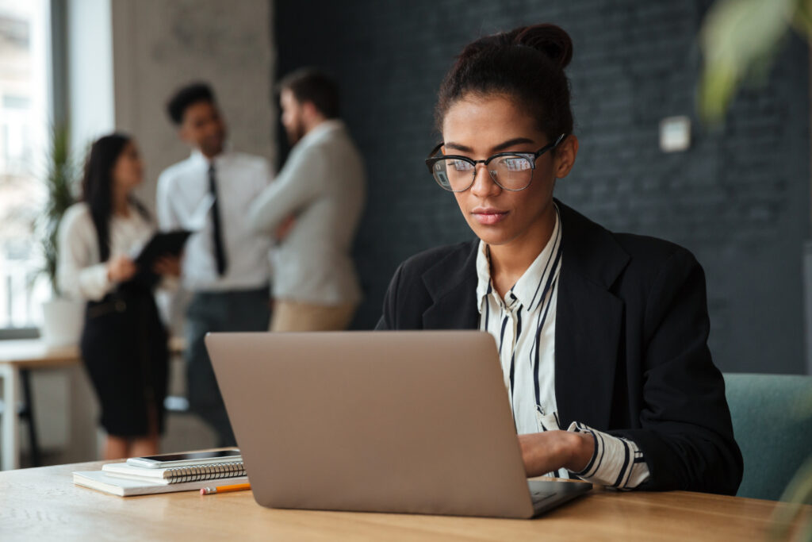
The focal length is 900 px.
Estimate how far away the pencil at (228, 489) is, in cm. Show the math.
Edges: (200, 492), (250, 486)
True size across the line of sight ~ 6.4 cm
Size in the image = sqrt((250 - 200)**2 + (492 - 486)**2) = 50 px
Depth = focal length * true size / size in the image = 900 * 6.4 / 50 = 115.2 cm
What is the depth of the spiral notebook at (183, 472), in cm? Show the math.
Edges: (103, 472), (245, 470)
True size across the line of sight ~ 18.7 cm
Size in the image = sqrt((245 - 103)**2 + (472 - 470)**2) = 142 px
Depth = focal length * true size / size in the image = 900 * 18.7 / 142 = 118.5 cm
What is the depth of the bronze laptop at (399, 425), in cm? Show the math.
Edges: (250, 481), (588, 483)
True size across the line of sight ~ 34.5 cm
Size in the image = sqrt((588 - 250)**2 + (483 - 481)**2) = 338 px
Depth = focal length * true size / size in the image = 900 * 34.5 / 338 = 91.9 cm
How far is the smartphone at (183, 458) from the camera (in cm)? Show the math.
Edges: (129, 465), (240, 453)
True size across the line of sight ~ 15.2 cm
Size in the image = sqrt((240 - 129)**2 + (465 - 453)**2) = 112 px
Depth = focal length * true size / size in the image = 900 * 15.2 / 112 = 122.1 cm
